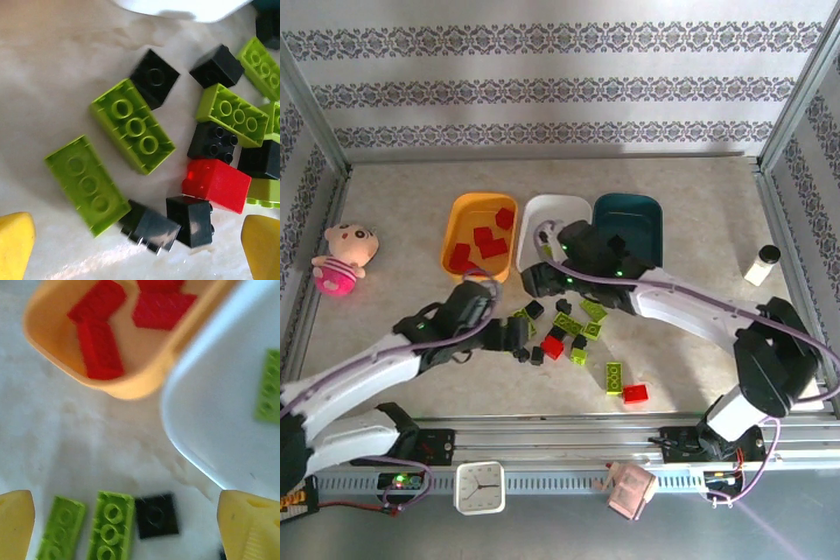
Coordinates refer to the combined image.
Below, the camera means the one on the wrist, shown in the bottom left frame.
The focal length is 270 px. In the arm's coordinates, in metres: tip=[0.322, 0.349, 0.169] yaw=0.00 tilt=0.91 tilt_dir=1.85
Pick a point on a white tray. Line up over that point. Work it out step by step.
White tray: at (236, 440)
Spot straight below the gripper: (186, 514)
Gap right in the picture ~ 0.047 m
Gap up in the picture ~ 0.057 m
Picture right, in the arm's axes = (cos(yaw), sin(yaw)) = (cos(0.00), sin(0.00)) = (1.000, 0.000)
Picture up, in the arm's axes = (-sin(yaw), cos(yaw)) = (0.000, 1.000)
Move = gap right * picture right + gap up * picture up = 0.047 * (1.000, 0.000) + 0.057 * (0.000, 1.000) = (0.047, 0.057) m
Target = tip + move = (0.322, 0.349) + (0.047, 0.057) = (0.369, 0.406) m
Length of the move = sqrt(0.047**2 + 0.057**2) = 0.074 m
Lined up before moving (within 0.02 m)? 0.074 >= 0.02, so no
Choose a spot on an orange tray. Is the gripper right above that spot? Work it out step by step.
Orange tray: at (131, 388)
Spot straight below the gripper: (186, 514)
Gap right in the picture ~ -0.030 m
Gap up in the picture ~ 0.098 m
Picture right, in the arm's axes = (cos(yaw), sin(yaw)) = (cos(0.00), sin(0.00)) = (1.000, 0.000)
Picture up, in the arm's axes = (-sin(yaw), cos(yaw)) = (0.000, 1.000)
Move = gap right * picture right + gap up * picture up = -0.030 * (1.000, 0.000) + 0.098 * (0.000, 1.000) = (-0.030, 0.098) m
Target = tip + move = (0.322, 0.349) + (-0.030, 0.098) = (0.292, 0.447) m
Length of the move = sqrt((-0.030)**2 + 0.098**2) = 0.102 m
Lined up (within 0.02 m)? 0.102 >= 0.02, so no
